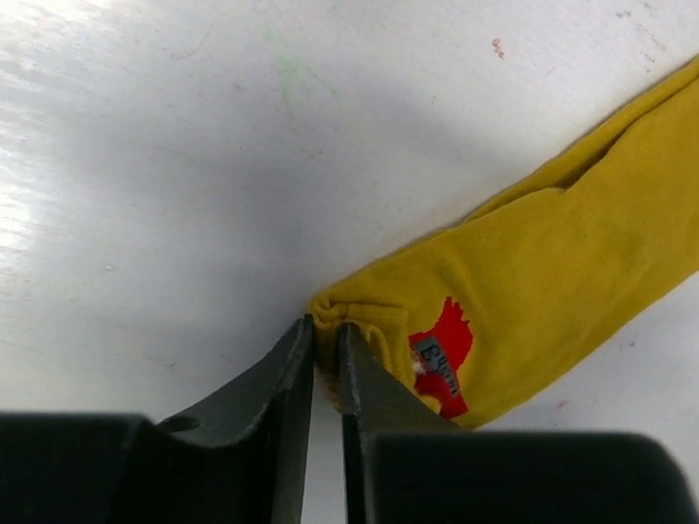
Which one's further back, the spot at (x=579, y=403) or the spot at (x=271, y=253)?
The spot at (x=579, y=403)

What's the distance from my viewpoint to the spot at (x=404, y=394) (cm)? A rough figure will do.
9 centimetres

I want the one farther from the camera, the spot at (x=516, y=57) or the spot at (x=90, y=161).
The spot at (x=516, y=57)

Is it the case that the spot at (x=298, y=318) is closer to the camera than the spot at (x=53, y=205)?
No

